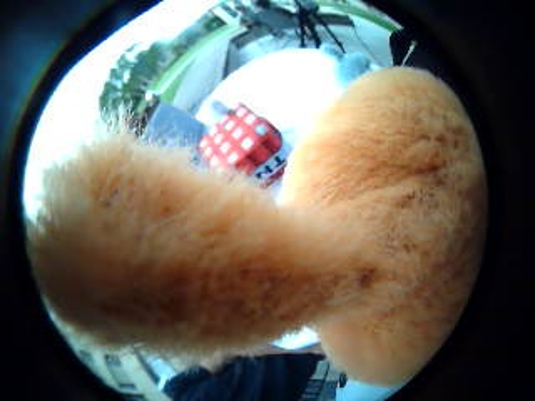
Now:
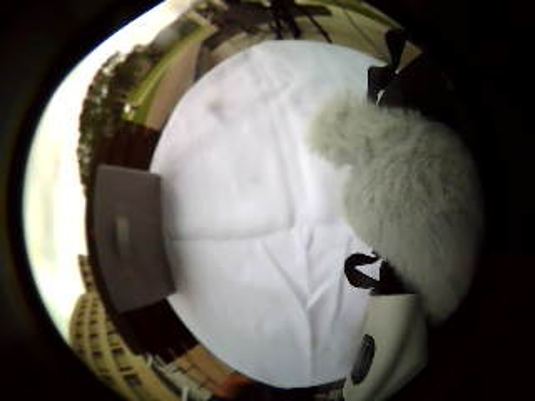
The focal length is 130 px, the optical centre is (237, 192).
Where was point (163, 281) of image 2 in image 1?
hidden
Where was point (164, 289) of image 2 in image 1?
hidden
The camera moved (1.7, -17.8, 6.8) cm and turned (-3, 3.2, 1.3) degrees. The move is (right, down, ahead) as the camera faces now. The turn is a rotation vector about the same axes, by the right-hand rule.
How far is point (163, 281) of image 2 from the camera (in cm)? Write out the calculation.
Same point in image 1: hidden, so can't triangulate
Depth by eye ≈ 22.7 cm
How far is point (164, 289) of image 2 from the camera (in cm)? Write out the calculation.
Same point in image 1: hidden, so can't triangulate
Depth by eye ≈ 22.2 cm
